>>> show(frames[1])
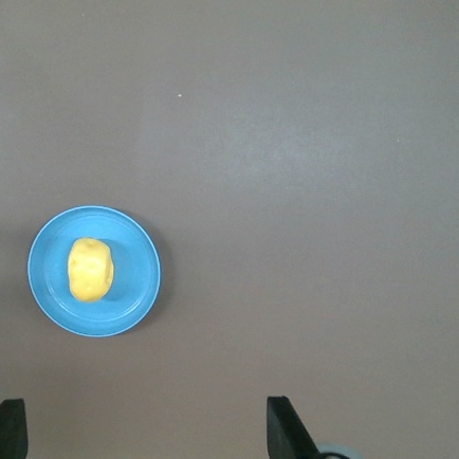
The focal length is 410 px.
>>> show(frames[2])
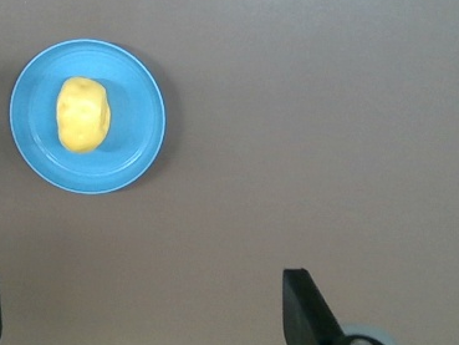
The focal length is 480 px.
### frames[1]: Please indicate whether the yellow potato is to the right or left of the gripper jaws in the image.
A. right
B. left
B

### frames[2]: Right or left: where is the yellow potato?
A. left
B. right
A

